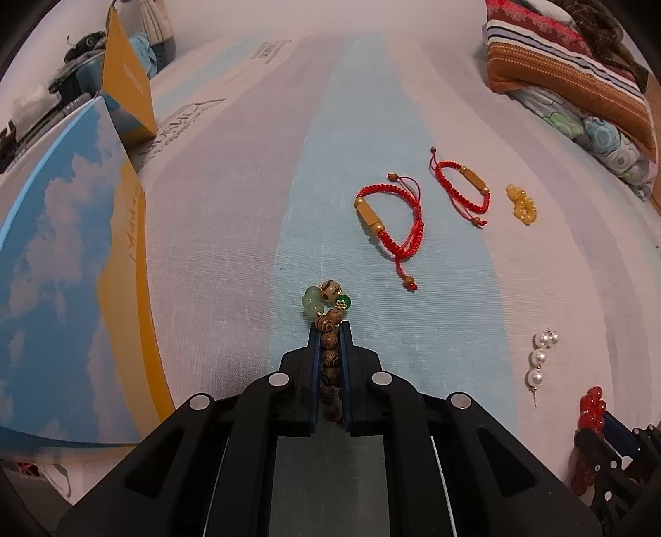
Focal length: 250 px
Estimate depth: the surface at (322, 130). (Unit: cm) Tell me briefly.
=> Somewhere near 25.4 centimetres.
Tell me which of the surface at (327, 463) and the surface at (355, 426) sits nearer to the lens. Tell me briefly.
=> The surface at (355, 426), by the look of it.
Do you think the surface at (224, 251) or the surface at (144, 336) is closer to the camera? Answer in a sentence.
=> It's the surface at (144, 336).
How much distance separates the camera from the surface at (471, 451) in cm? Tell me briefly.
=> Approximately 4.2 centimetres.
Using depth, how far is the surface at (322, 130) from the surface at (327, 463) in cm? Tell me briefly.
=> 29.6 centimetres or so.
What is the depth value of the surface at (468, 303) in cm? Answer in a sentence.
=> It's roughly 14.0 centimetres from the lens.
